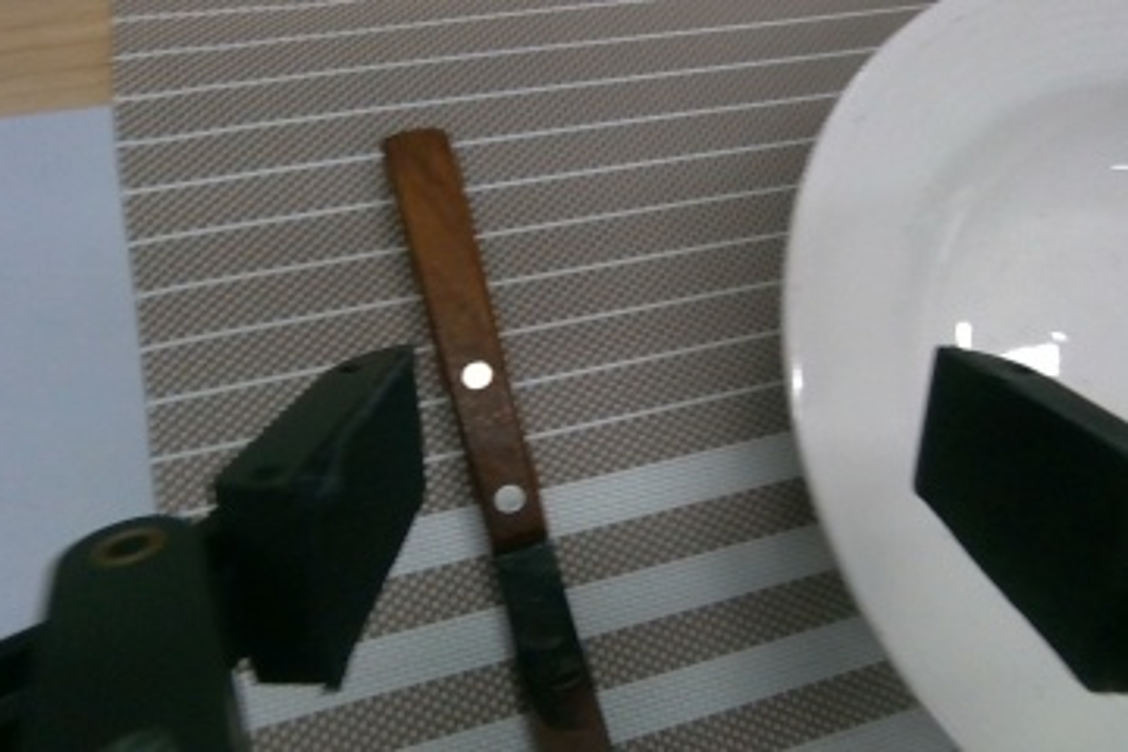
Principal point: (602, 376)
- pos of the brown wooden handle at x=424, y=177 relative to cam, x forward, y left, z up, in cm
= 16.0, 4.2, 4.7
